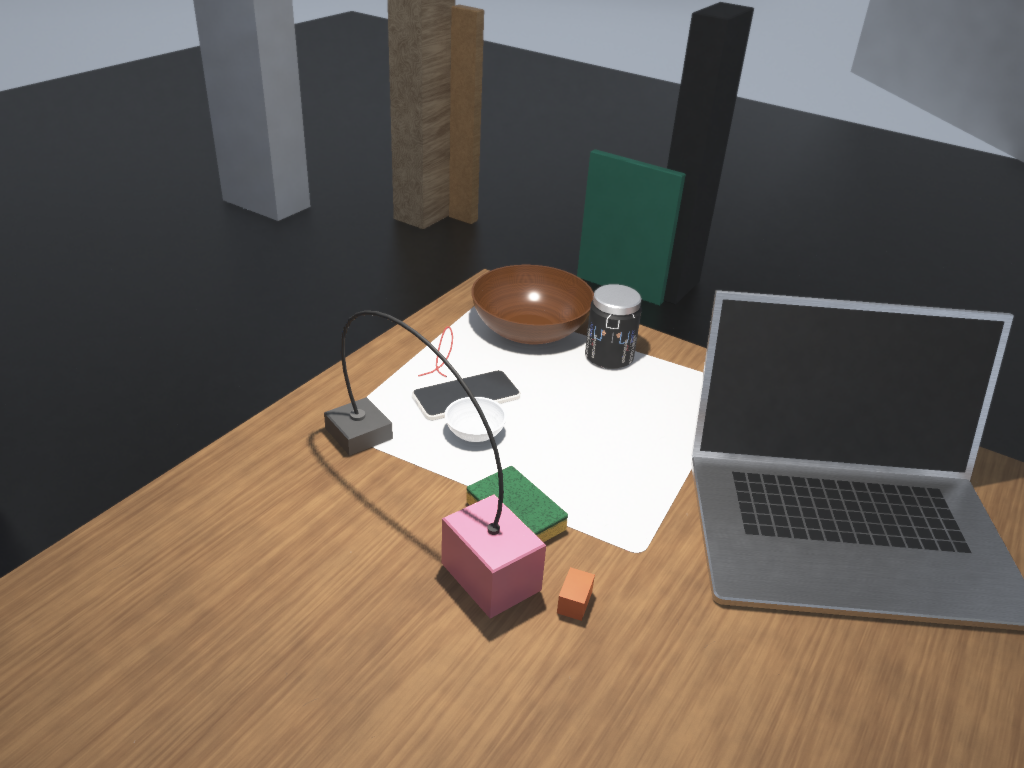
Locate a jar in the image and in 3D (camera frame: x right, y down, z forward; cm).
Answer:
[613,326], at (14.8, -8.4, 125.6)

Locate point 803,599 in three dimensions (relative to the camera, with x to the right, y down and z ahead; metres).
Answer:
(0.316, 0.234, 0.936)

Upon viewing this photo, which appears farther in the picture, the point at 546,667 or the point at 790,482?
the point at 790,482

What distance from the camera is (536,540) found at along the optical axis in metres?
0.90

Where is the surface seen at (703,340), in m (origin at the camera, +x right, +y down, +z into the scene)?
(0.673, -0.153, 3.032)

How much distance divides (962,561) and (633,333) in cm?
52.1

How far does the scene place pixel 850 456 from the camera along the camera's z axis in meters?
1.11

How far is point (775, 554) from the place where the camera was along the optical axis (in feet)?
3.25

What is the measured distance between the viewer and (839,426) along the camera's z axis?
3.618 ft

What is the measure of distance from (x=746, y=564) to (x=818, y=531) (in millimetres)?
113

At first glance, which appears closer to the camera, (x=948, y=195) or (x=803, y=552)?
(x=803, y=552)

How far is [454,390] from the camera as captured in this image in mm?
1226

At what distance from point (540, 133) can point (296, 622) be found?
4.16 meters

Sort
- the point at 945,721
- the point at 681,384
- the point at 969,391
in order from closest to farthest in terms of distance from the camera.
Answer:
1. the point at 945,721
2. the point at 969,391
3. the point at 681,384

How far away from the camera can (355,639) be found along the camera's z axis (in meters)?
0.88

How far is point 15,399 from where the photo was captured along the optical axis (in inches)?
100.58

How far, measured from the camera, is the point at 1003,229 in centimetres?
396.8

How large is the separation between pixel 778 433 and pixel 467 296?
1.935ft
